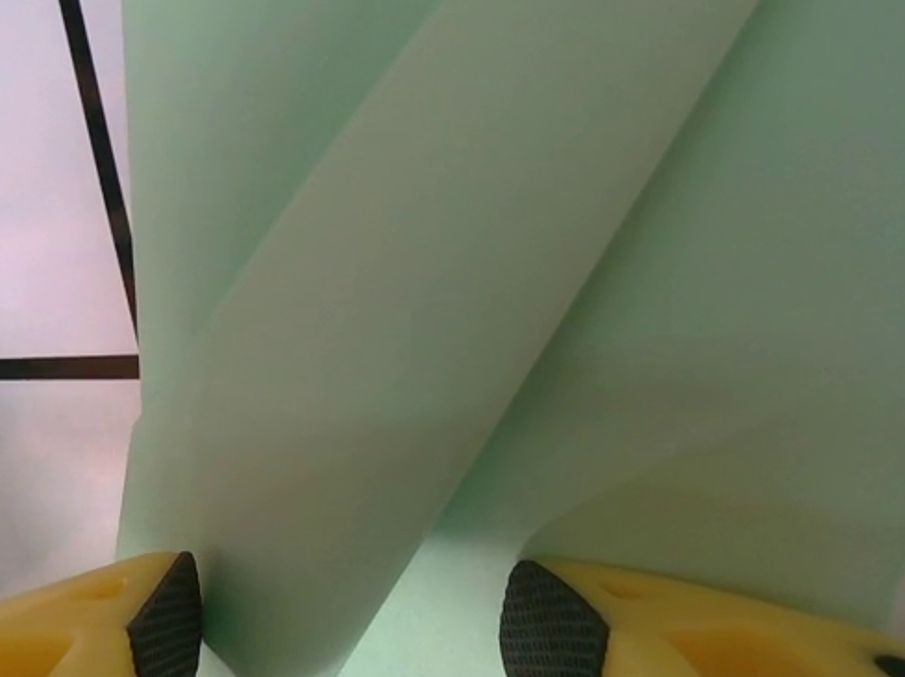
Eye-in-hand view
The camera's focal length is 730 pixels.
(1) How much should the end effector move right or left, up or down, and forward or back to get to the green paper at (728, 420)?
Solution: 36 millimetres right / 30 millimetres up / 7 millimetres back
